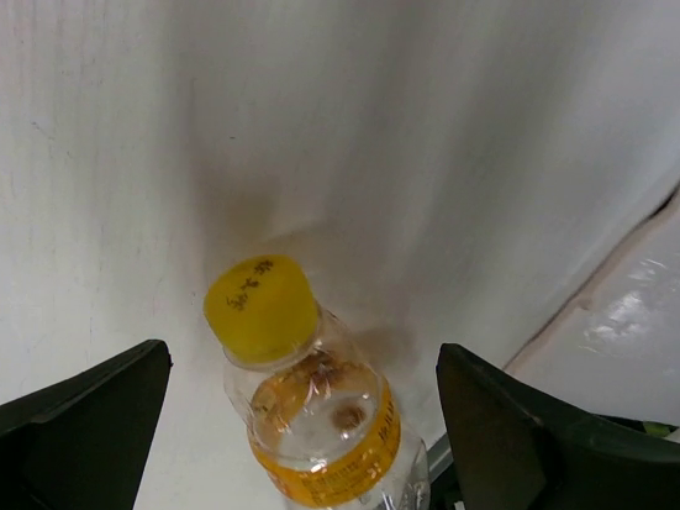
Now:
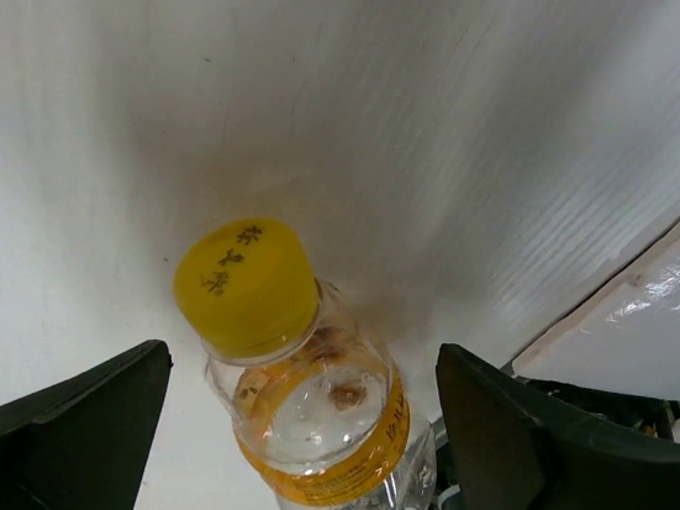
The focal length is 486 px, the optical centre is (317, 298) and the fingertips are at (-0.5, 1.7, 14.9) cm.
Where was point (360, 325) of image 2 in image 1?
[355, 344]
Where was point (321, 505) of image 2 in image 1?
[325, 504]
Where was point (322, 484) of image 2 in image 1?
[325, 479]
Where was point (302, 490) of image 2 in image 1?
[308, 487]
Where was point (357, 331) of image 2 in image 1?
[352, 348]
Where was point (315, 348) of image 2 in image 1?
[317, 360]
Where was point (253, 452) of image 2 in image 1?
[265, 451]
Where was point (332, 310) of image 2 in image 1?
[330, 332]
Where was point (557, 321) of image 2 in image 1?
[526, 345]
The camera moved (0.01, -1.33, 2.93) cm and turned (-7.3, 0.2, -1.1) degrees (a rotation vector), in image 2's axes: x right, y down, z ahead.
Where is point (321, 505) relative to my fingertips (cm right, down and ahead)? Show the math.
In image 1: (325, 504)
Lens distortion: small
With the camera's turn undone = (325, 504) rotated by (7.3, -0.2, 1.1) degrees = (320, 434)
Shift in y = 434 - 505 = -71 px
Pixels from centre = 434 - 298 = 136 px
Depth = (focal length * move down - pixels from centre * move ahead) / shift = (486 * (-1.33) - 136 * 2.93) / (-71) = (-646.38 - 398.48) / (-71) = -1044.86 / (-71) = 14.7 cm
Right of the camera = (x - centre x) * depth / focal length = (321 - 317) * 14.7 / 486 = 0.1 cm
Down from the camera = (y - centre y) * depth / focal length = (505 - 298) * 14.7 / 486 = 6.3 cm
From the fingertips = (right, down, depth) - fingertips = (0.1, 6.3, 14.7) - (-0.5, 1.7, 14.9) = (0.6, 4.6, -0.2) cm
Between the fingers? no
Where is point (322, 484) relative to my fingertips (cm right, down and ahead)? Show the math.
In image 1: (325, 479)
Lens distortion: small
With the camera's turn undone = (325, 479) rotated by (7.3, -0.2, 1.1) degrees = (320, 411)
Shift in y = 411 - 484 = -73 px
Pixels from centre = 411 - 298 = 113 px
Depth = (focal length * move down - pixels from centre * move ahead) / shift = (486 * (-1.33) - 113 * 2.93) / (-73) = (-646.38 - 331.09) / (-73) = -977.47 / (-73) = 13.4 cm
Right of the camera = (x - centre x) * depth / focal length = (322 - 317) * 13.4 / 486 = 0.1 cm
Down from the camera = (y - centre y) * depth / focal length = (484 - 298) * 13.4 / 486 = 5.1 cm
From the fingertips = (right, down, depth) - fingertips = (0.1, 5.1, 13.4) - (-0.5, 1.7, 14.9) = (0.6, 3.4, -1.5) cm
Between the fingers? maybe
